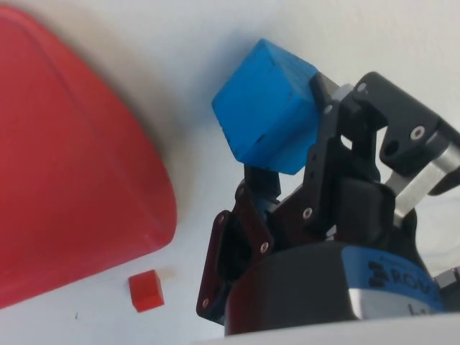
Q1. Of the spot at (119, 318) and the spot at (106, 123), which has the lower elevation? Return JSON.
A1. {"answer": "spot at (119, 318)"}

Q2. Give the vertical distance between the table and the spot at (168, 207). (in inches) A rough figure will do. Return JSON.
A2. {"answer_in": 1}

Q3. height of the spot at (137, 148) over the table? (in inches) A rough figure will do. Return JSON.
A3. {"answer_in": 1}

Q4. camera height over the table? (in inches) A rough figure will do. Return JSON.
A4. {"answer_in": 9}

